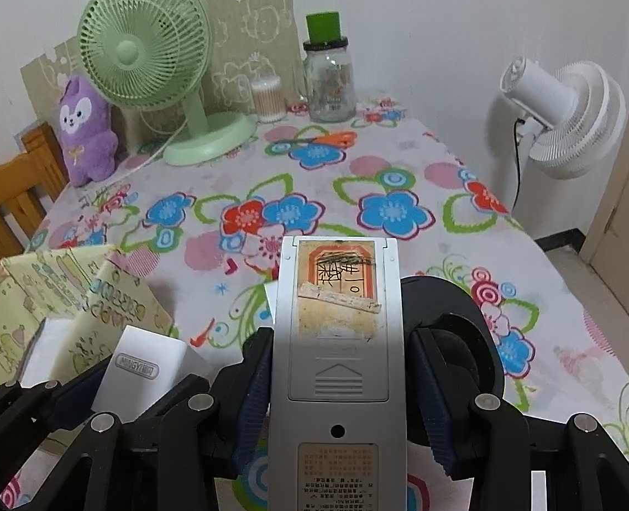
Question: What distance separates the spot at (528,184) from the camera in mm?
Answer: 883 mm

Question: Depth to the spot at (577,418), please. Answer in mm.
Answer: 59 mm

Question: Of the two, the spot at (298,145) and the spot at (519,304), which is closest to the camera?
Answer: the spot at (519,304)

Question: Could you estimate how far the spot at (258,412) is from the camera in mm?
Answer: 89 mm

Question: need distance the spot at (298,145) to the spot at (519,304)
Answer in mm.
Answer: 374 mm

Question: farther from camera: the spot at (535,273) than the spot at (83,394)?
Answer: yes

Question: Next, the distance between the spot at (83,394) and the spot at (577,418). Answer in mm.
Answer: 176 mm

